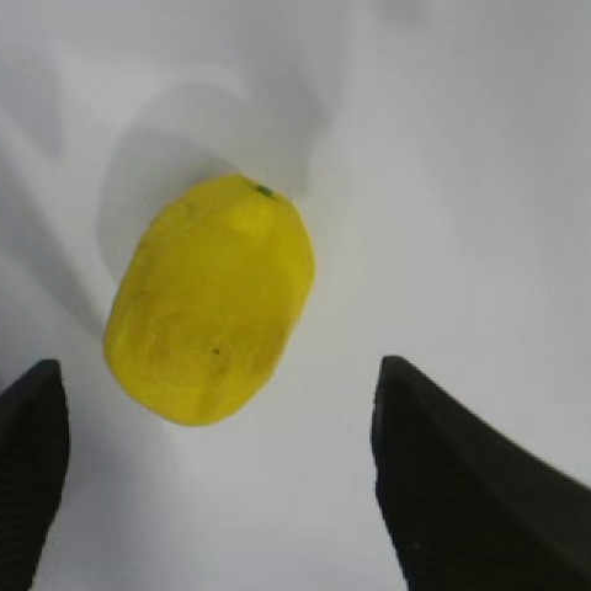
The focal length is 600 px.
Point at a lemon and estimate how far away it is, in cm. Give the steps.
Position in the image: (217, 282)
Edges: (157, 412), (262, 186)
Size in the image = sqrt((262 - 157)^2 + (412 - 186)^2) = 249 px
True size: about 6.4 cm
Depth = focal length * true size / size in the image = 600 * 6.4 / 249 = 15.4 cm
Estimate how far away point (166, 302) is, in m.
0.141
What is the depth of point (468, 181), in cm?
16.5
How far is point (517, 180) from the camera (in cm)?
16.3
